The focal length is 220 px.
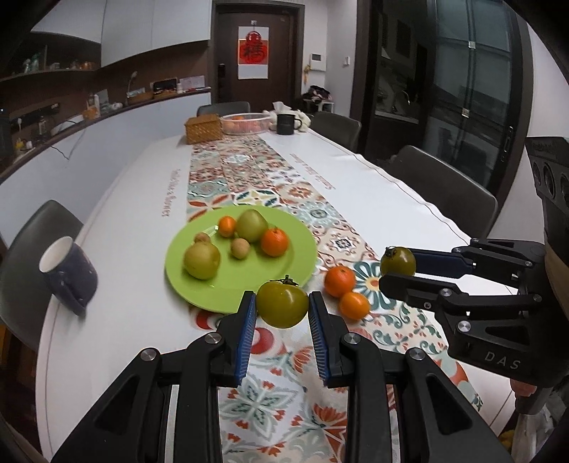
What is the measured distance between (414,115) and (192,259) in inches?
135.24

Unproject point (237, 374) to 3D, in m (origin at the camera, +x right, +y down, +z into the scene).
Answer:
(-0.016, 0.048, 0.067)

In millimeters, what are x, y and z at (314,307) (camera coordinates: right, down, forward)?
(17, 34, 110)

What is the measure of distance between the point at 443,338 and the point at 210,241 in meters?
0.364

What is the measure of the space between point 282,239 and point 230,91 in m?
2.344

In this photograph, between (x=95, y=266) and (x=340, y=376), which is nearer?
(x=340, y=376)

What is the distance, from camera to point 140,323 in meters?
0.223

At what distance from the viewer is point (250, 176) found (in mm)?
544

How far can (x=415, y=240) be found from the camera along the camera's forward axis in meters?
0.367

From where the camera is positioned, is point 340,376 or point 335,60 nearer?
point 340,376

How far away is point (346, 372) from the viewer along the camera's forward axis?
0.220 ft

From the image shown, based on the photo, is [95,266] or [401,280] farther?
[95,266]

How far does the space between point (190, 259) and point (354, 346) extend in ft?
0.741

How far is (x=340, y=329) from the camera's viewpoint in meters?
0.090

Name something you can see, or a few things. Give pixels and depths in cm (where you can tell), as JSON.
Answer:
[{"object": "pear", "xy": [201, 259], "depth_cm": 25.4}, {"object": "wicker box", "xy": [203, 129], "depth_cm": 80.4}, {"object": "black mug", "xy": [286, 124], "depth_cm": 88.6}, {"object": "green tomato", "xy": [282, 305], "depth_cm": 11.2}, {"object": "dark blue mug", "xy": [69, 275]}, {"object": "green fruit", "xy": [251, 225], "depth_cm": 31.1}]

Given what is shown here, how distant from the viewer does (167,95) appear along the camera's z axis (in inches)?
55.75

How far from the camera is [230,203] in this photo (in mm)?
437

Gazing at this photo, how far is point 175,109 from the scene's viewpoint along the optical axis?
1500mm
